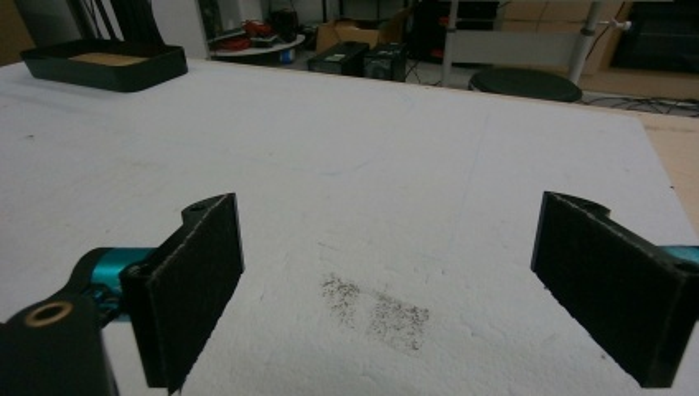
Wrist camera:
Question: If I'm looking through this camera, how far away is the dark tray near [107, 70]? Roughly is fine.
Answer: 16 in

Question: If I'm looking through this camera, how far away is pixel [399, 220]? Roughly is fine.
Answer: 8 in

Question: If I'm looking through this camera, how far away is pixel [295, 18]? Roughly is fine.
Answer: 114 in

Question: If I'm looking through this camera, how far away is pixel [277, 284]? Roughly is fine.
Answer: 7 in

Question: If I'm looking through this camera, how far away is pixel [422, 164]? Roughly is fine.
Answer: 10 in

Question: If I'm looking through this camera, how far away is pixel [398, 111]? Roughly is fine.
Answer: 13 in

